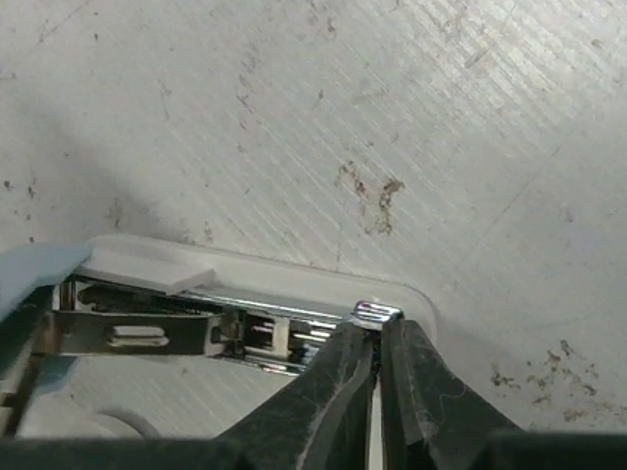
How far off is the point at (531, 57) from whoever took this picture? (in meters) Format: JSON

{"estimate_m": 0.145}

Is the point at (313, 457) less than 0.1 meters out from the lens? Format: JSON

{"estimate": true}

Give me the range from the camera to the point at (149, 290). (in meters) Format: JSON

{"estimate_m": 0.170}

Tell me the distance from the viewpoint to the point at (441, 299). (in meters) Format: JSON

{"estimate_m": 0.162}

What's the range from the camera to the point at (80, 130)? (in meters) Format: JSON

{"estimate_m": 0.198}

The point at (41, 105) vs the point at (620, 376), which is nearer the lens? Format: JSON

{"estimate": "point at (620, 376)"}

